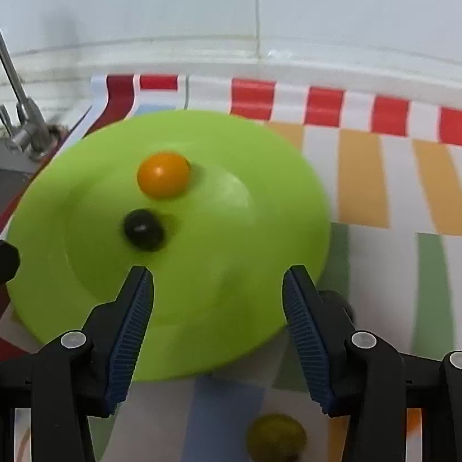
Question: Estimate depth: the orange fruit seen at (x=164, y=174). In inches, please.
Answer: Maybe 9.3 in.

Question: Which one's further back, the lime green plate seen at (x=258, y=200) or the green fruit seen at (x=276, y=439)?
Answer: I think the lime green plate.

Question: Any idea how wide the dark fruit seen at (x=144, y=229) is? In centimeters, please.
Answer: I'd put it at 3.0 cm.

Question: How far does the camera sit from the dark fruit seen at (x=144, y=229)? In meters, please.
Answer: Estimated at 0.210 m.

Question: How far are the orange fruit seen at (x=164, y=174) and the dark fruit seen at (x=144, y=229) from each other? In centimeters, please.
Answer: Looks like 4.4 cm.

